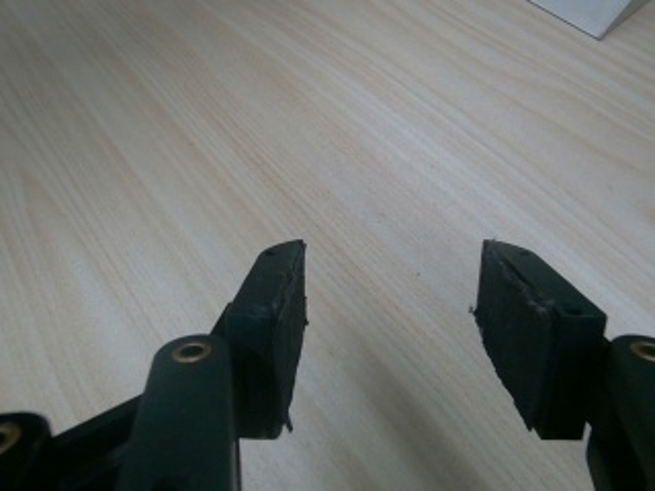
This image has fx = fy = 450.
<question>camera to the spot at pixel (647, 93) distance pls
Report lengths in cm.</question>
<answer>17.9 centimetres.</answer>
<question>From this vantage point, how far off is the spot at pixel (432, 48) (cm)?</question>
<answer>20.6 centimetres.</answer>
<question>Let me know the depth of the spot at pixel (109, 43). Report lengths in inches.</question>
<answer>9.3 inches.</answer>
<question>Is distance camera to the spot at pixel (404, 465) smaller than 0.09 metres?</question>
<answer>No.</answer>
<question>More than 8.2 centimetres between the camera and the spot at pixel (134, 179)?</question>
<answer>Yes.</answer>
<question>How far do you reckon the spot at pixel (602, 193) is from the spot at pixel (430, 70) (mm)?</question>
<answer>91 millimetres.</answer>
